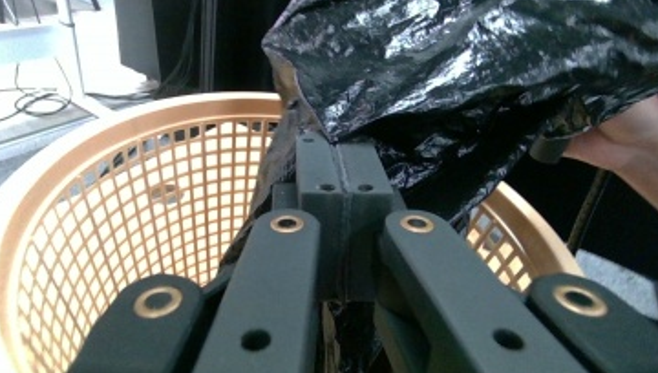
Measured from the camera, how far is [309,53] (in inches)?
5.99

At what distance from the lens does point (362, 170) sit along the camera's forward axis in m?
0.099

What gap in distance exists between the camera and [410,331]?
0.079 m

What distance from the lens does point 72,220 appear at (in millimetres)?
205

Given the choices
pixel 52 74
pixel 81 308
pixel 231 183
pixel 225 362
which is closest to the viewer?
pixel 225 362

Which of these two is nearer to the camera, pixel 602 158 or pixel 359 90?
pixel 359 90

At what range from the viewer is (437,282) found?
0.209 feet

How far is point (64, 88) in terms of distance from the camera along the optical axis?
1.954 meters

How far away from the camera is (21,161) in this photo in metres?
1.475

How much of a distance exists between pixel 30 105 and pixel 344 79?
220.2 centimetres

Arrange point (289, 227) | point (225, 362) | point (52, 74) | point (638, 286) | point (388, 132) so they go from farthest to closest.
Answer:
point (52, 74)
point (638, 286)
point (388, 132)
point (289, 227)
point (225, 362)

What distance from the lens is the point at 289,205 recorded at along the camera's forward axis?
97 millimetres

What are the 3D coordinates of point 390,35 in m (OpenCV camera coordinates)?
(0.022, -0.056, 0.147)

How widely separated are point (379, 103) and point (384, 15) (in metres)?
0.051

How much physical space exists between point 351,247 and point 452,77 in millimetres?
66

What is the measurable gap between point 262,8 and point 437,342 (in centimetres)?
164.3

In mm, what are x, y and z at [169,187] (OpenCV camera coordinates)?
(-115, 1, 280)

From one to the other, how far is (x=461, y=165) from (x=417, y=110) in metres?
0.028

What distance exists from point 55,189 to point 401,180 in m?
0.169

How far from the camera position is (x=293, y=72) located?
148 millimetres

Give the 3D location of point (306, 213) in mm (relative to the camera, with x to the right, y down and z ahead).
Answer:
(-5, 5, 82)

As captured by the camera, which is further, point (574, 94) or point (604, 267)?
point (604, 267)
